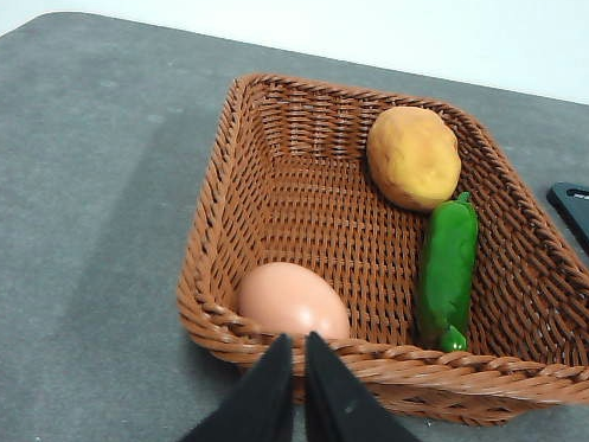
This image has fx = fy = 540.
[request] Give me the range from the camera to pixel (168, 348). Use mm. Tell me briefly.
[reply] Pixel (168, 348) appears at a camera distance of 264 millimeters.
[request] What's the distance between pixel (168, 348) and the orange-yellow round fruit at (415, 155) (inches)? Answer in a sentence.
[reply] Taking depth into account, pixel (168, 348) and the orange-yellow round fruit at (415, 155) are 8.1 inches apart.
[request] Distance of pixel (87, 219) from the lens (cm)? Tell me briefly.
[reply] Pixel (87, 219) has a depth from the camera of 33.8 centimeters.
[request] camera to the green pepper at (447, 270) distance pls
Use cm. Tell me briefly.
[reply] The depth of the green pepper at (447, 270) is 29.9 centimeters.
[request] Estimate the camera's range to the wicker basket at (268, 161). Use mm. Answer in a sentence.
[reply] The distance between the lens and the wicker basket at (268, 161) is 412 millimeters.
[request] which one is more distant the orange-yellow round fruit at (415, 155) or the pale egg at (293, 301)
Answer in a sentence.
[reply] Of the orange-yellow round fruit at (415, 155) and the pale egg at (293, 301), the one with the larger depth is the orange-yellow round fruit.
